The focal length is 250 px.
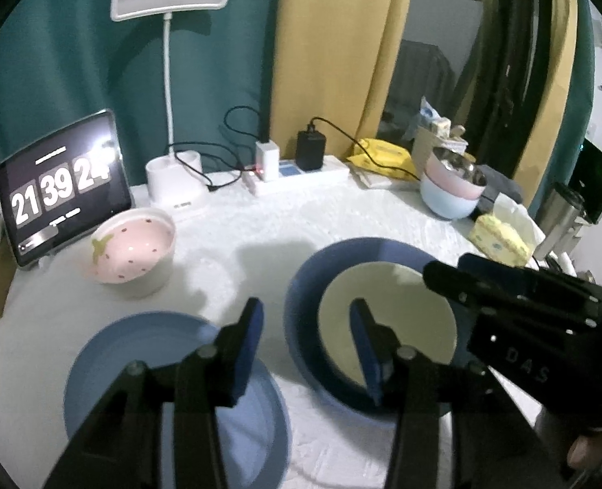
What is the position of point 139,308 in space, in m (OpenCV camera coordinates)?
(-0.181, 0.072, 0.231)

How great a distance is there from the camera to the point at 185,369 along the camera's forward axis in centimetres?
6.7

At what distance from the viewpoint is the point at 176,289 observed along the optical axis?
0.258 metres

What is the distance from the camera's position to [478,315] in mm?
74

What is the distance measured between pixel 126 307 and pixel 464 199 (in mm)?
505

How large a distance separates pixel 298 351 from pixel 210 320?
0.124 meters

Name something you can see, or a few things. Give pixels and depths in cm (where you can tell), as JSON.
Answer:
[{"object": "clock", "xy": [62, 188]}, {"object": "light blue plate", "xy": [102, 367]}, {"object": "strawberry bowl", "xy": [133, 251], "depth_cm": 27.3}]

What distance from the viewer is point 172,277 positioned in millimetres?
271

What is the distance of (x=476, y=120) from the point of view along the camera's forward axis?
0.848 meters

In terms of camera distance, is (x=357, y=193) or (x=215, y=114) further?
(x=357, y=193)

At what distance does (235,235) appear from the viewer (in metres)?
0.335

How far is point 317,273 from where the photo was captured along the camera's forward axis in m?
0.210

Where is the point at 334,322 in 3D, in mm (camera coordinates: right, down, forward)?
(25, 59, 182)

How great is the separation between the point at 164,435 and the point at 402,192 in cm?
52.5

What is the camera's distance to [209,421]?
4.8 centimetres

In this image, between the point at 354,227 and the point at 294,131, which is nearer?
the point at 354,227

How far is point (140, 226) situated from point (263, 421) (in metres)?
0.264

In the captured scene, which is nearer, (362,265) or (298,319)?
(298,319)
